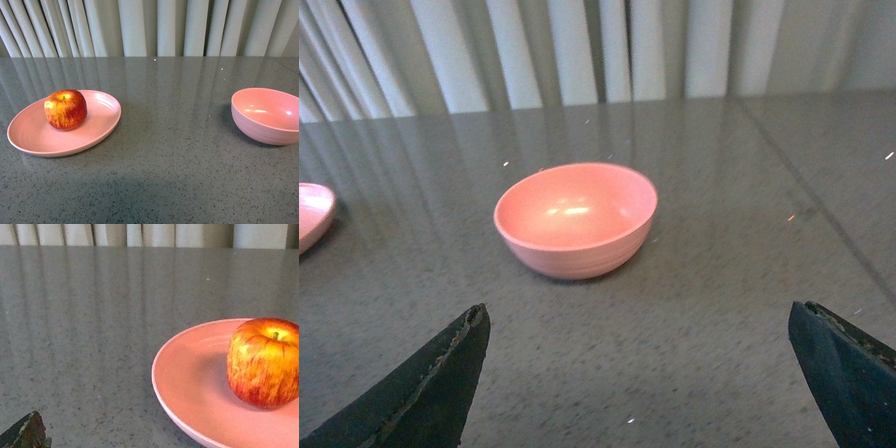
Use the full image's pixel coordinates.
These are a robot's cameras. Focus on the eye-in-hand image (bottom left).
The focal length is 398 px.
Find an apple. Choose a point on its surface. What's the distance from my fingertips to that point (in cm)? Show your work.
Where the fingertips would meet: at (203, 417), depth ≈ 10.2 cm
Apple: at (270, 362), depth ≈ 29.1 cm
Forward = object depth − fingertip depth = 29.1 − 10.2 = 18.9 cm
Right of the fingertips ≈ 6.6 cm
Down from the fingertips ≈ -0.1 cm
Straight-line distance = √(forward² + right² + down²) = √(18.9² + 6.6² + (-0.1)²) = 20.0 cm
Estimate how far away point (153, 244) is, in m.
0.72
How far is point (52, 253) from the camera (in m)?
0.69
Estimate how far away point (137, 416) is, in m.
0.32
